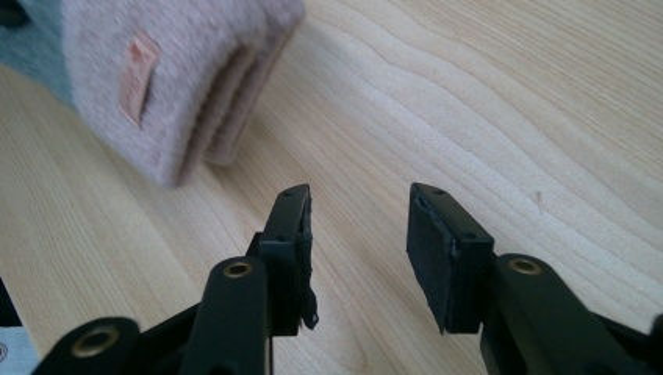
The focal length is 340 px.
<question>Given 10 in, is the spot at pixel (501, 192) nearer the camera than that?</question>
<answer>yes</answer>
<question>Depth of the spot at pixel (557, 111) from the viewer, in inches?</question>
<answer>approximately 6.0 in</answer>
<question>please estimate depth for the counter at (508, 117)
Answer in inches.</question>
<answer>approximately 6.2 in</answer>
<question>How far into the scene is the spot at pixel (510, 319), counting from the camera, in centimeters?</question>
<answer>approximately 6.0 cm</answer>
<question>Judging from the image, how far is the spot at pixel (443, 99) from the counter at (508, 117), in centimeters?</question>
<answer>approximately 3.1 cm</answer>
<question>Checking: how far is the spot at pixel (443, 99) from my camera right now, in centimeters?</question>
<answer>approximately 16.5 cm</answer>
